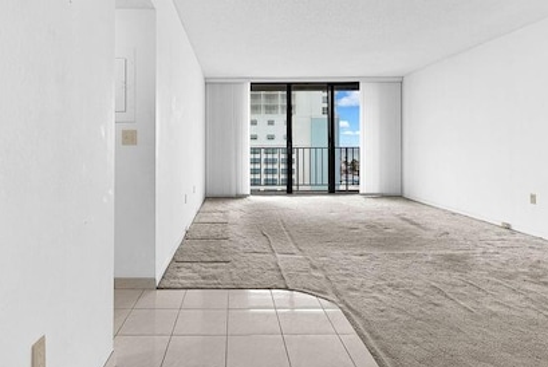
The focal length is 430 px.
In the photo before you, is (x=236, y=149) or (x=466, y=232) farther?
(x=236, y=149)

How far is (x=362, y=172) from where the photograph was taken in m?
9.27

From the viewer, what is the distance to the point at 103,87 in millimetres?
1853

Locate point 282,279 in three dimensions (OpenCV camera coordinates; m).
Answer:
(0.05, 0.75, 3.50)

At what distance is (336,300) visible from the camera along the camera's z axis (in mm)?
3067

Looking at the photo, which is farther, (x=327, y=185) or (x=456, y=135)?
(x=327, y=185)

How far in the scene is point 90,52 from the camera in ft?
5.44

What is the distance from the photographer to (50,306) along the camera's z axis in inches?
52.3

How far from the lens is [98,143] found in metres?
1.80

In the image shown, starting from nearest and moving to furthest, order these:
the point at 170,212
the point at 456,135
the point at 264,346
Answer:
the point at 264,346 → the point at 170,212 → the point at 456,135

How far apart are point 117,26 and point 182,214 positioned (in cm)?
249

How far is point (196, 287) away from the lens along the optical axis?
10.8ft

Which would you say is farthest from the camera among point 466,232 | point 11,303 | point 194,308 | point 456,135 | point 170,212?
point 456,135

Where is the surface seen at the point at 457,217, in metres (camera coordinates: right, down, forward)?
(2.68, 0.48, 6.68)

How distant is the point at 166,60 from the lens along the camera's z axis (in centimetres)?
378

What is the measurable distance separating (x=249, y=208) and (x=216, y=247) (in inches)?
115

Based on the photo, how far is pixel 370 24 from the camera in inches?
202

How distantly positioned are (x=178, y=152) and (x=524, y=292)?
3.40 m

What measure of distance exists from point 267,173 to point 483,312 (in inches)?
306

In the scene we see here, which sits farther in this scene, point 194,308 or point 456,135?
point 456,135

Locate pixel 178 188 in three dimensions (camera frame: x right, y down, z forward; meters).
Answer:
(-1.08, 0.05, 4.74)

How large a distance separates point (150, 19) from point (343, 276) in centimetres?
256

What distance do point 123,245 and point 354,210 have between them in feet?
15.4
